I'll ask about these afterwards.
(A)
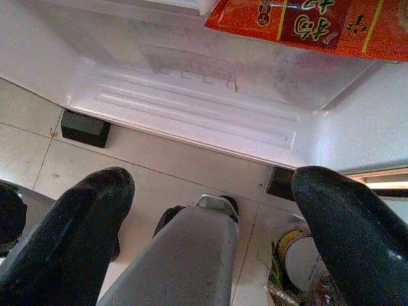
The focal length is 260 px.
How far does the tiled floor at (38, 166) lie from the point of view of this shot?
681 mm
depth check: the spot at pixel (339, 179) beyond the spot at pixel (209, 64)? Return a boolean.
false
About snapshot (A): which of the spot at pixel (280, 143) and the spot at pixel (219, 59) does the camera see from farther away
the spot at pixel (280, 143)
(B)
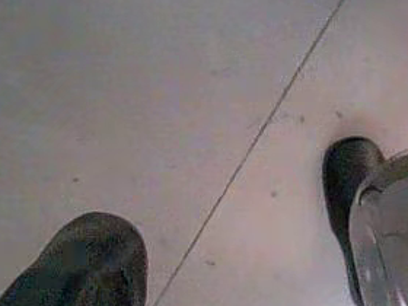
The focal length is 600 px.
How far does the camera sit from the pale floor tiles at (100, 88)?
621 mm
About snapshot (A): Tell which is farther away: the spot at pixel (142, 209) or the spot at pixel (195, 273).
the spot at pixel (142, 209)
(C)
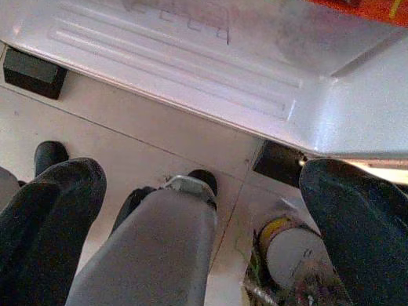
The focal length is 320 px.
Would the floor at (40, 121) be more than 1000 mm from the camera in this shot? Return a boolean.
false
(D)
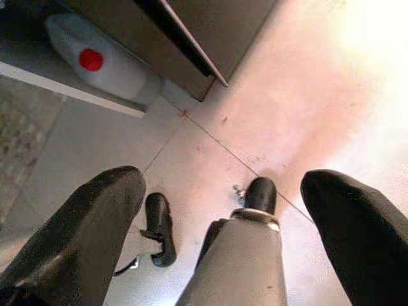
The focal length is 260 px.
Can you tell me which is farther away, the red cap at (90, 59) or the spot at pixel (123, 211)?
the red cap at (90, 59)
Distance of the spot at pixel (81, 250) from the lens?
61 mm
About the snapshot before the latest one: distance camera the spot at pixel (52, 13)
506 mm
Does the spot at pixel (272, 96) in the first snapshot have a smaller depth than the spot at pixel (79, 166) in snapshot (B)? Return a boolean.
true
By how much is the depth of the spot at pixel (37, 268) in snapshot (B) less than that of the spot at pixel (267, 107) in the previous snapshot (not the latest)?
400 mm
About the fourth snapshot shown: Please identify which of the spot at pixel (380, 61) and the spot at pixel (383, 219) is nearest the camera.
the spot at pixel (383, 219)
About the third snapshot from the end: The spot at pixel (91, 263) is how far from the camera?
82 mm
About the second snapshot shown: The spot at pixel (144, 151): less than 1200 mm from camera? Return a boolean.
true
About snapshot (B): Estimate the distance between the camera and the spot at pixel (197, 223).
626 mm
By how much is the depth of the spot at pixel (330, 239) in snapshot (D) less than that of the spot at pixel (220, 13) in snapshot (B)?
511 mm
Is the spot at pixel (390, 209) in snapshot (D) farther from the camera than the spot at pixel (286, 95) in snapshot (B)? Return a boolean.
false
